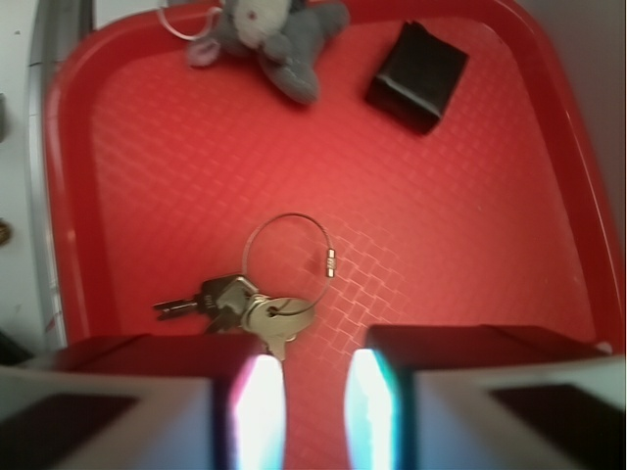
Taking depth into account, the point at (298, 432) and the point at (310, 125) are 16.3 centimetres apart.
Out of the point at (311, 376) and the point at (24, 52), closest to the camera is the point at (311, 376).
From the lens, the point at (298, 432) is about 16.1 centimetres away.
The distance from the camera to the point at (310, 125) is 18.0 centimetres.
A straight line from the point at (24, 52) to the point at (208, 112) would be 15.0 centimetres long.
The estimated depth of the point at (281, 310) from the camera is 15.9 centimetres.
